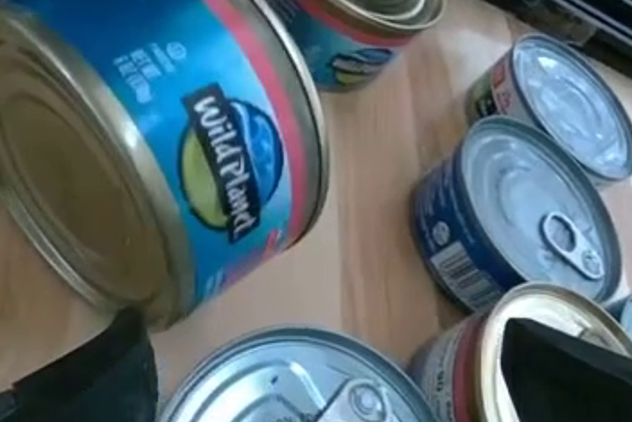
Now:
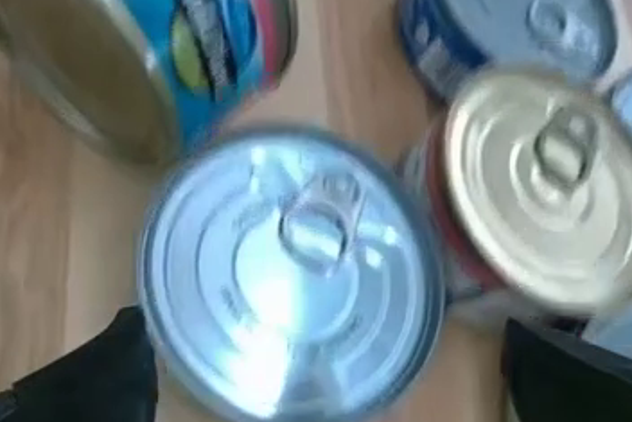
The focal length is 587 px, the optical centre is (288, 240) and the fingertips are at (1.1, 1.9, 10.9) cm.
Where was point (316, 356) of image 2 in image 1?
out of view
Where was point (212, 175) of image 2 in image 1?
[231, 380]
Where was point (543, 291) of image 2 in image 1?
out of view
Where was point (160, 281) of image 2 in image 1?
out of view
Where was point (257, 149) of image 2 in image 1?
[279, 354]
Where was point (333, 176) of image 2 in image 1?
[358, 392]
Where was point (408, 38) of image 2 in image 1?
[424, 232]
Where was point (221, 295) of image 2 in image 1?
out of view
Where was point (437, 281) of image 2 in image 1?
out of view
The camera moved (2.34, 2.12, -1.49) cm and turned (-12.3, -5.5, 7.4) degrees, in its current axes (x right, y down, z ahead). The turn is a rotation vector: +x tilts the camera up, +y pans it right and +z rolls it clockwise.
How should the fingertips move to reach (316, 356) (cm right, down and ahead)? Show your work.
Match in image 1: out of view, so can't triangulate
Depth by eye ~ 15.2 cm
Right of the camera = (x - centre x) * depth / focal length = (316 - 288) * 15.2 / 587 = 0.7 cm
Down from the camera = (y - centre y) * depth / focal length = (356 - 240) * 15.2 / 587 = 3.0 cm
From the fingertips = (right, down, depth) - fingertips = (0.7, 3.0, 15.2) - (1.1, 1.9, 10.9) = (-0.4, 1.1, 4.3) cm
Between the fingers? no
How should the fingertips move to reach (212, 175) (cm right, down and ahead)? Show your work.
Match in image 1: (231, 380)
Lens distortion: small
Without the rotation = (231, 380) rotated by (12.3, 5.5, -7.4) degrees = (298, 254)
Disparity in x = 298 - 212 = 86 px
Pixels from centre = 298 - 288 = 10 px
Depth = (focal length * move right - pixels from centre * move ahead) / disparity = (587 * 2.34 - 10 * (-1.49)) / 86 = (1373.58 - (-14.9)) / 86 = 1388.48 / 86 = 16.1 cm
Right of the camera = (x - centre x) * depth / focal length = (212 - 288) * 16.1 / 587 = -2.1 cm
Down from the camera = (y - centre y) * depth / focal length = (175 - 240) * 16.1 / 587 = -1.8 cm
From the fingertips = (right, down, depth) - fingertips = (-2.1, -1.8, 16.1) - (1.1, 1.9, 10.9) = (-3.2, -3.7, 5.2) cm
Between the fingers? no
